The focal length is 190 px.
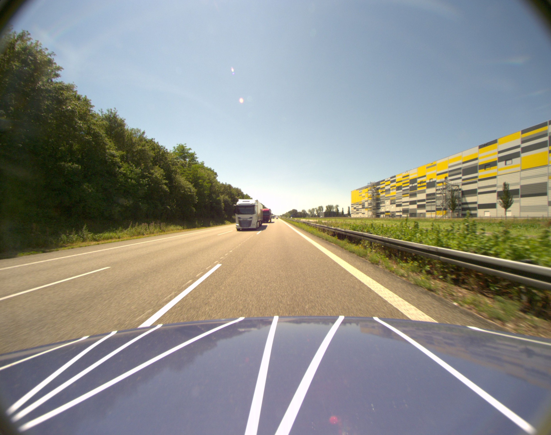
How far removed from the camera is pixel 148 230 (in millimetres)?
21950

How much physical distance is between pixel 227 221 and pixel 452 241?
54883mm

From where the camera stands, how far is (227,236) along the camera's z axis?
17273 mm

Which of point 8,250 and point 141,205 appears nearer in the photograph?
point 8,250

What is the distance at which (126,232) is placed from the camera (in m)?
19.3

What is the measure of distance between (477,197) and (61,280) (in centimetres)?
10915

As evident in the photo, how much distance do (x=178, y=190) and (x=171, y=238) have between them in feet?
63.2

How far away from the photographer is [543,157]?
56.2m

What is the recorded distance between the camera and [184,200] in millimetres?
36213

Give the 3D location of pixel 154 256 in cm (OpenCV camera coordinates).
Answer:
(-564, 170, 890)

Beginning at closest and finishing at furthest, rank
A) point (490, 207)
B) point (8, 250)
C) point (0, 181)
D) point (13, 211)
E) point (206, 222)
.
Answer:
1. point (8, 250)
2. point (0, 181)
3. point (13, 211)
4. point (206, 222)
5. point (490, 207)

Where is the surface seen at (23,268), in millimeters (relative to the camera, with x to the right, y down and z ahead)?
(-9603, 1840, 7328)

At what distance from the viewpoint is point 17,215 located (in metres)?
13.1

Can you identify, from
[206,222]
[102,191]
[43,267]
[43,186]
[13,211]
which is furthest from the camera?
[206,222]

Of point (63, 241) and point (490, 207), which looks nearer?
point (63, 241)

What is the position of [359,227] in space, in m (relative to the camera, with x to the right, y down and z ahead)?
(4.82, 0.44, 11.22)

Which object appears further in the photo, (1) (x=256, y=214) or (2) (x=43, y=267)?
(1) (x=256, y=214)

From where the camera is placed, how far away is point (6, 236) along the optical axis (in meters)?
11.3

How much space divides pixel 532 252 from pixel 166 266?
902 cm

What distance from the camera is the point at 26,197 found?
13552 millimetres

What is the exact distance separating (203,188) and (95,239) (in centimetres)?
3005

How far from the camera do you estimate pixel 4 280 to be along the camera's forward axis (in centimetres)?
578

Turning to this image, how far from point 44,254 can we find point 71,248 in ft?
6.87
